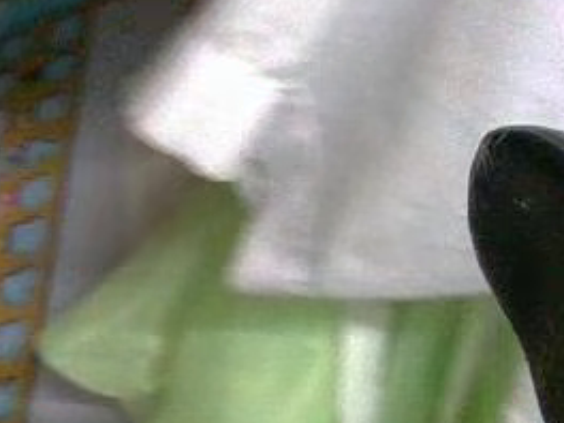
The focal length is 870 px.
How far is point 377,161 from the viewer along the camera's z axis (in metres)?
0.22

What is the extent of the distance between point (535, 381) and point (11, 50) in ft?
2.19

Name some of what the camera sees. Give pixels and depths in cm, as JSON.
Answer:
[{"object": "patterned board", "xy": [52, 265], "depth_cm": 56.1}]

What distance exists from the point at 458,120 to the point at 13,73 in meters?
0.55

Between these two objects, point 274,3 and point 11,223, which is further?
point 11,223

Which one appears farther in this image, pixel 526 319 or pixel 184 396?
pixel 184 396

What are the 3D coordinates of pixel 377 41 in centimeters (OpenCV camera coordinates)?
(2.3, -4.1, 21.0)

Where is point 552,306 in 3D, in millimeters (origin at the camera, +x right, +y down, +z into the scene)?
(26, 9, 92)

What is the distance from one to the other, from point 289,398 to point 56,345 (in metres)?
0.11

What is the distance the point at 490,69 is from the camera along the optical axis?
0.20 meters

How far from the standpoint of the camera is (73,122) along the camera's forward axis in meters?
0.62

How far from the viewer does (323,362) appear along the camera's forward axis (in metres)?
0.33

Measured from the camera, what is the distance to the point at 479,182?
0.11m

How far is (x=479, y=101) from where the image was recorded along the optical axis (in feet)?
0.68

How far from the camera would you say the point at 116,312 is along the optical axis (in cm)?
36.6

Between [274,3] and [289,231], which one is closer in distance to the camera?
[274,3]

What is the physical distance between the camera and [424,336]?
0.33 metres
